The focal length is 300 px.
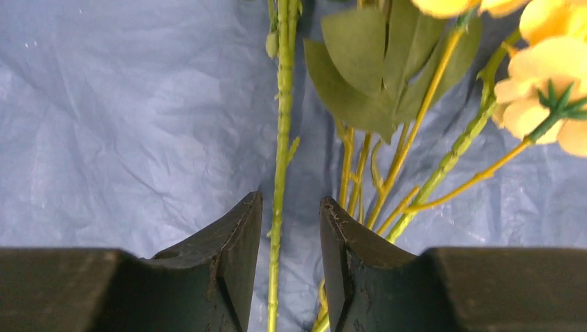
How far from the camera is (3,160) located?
145 mm

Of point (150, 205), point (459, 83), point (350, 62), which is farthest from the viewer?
point (150, 205)

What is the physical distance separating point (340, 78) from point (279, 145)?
1.88 inches

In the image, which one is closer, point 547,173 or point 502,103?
point 502,103

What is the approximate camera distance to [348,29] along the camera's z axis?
10.0cm

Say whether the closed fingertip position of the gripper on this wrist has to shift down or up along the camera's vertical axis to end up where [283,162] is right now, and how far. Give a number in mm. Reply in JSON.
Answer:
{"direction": "up", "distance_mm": 19}

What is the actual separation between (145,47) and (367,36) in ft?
0.322

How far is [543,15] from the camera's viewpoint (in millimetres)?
93

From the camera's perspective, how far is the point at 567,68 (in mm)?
93

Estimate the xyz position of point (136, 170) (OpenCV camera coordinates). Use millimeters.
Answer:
(-80, 2, 150)

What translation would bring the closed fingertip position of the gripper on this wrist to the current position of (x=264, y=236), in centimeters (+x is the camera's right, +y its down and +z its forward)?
(-1.3, 2.0, 0.8)

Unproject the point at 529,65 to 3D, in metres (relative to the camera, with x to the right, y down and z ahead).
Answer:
(0.077, -0.034, 0.098)

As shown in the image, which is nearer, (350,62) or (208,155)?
(350,62)

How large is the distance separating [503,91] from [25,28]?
20.0cm

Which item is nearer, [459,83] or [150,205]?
[459,83]

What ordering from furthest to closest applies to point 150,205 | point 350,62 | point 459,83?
point 150,205 → point 459,83 → point 350,62

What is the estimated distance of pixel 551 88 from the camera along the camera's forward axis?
9.8cm

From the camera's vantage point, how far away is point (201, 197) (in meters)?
0.154

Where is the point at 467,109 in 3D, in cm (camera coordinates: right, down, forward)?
(7.9, -2.6, 13.7)

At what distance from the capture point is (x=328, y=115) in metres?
0.138

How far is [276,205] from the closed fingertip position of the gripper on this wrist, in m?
0.007

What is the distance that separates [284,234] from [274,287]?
3.0 cm

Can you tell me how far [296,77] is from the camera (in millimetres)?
138

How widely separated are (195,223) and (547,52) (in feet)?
0.527

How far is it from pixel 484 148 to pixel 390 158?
0.045 metres

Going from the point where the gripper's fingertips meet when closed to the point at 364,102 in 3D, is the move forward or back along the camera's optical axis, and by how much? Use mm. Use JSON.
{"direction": "back", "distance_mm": 38}

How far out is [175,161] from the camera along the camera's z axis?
14.9 centimetres
